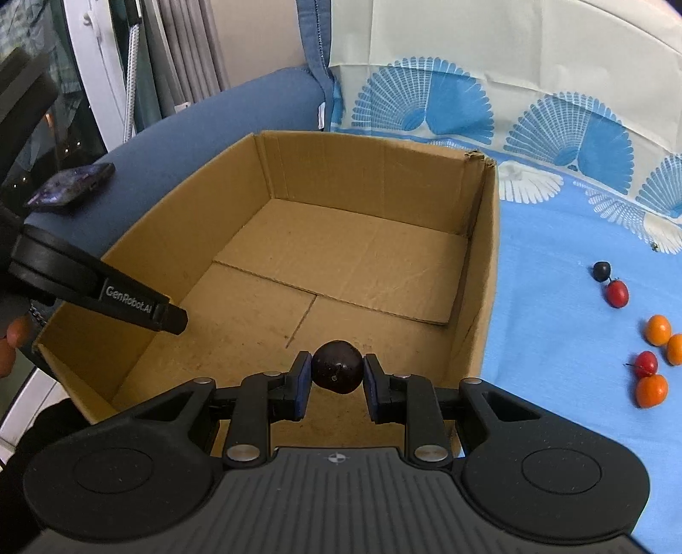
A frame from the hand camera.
Measure how much further back point (503, 243) is relative to the dark plum at (336, 366). (in m) Use a full sentence.
=> The additional distance from the camera to point (503, 243), beyond the dark plum at (336, 366), is 0.235 m.
How far does the camera sit from point (335, 114)? (in m) Tell me briefly.
=> The z-distance from the camera to point (335, 114) is 0.572 m.
Find the distance between the fan-printed sheet at (554, 264) and the camera. (in m) Use a full sentence.
=> In camera coordinates, the fan-printed sheet at (554, 264) has a depth of 0.330 m.
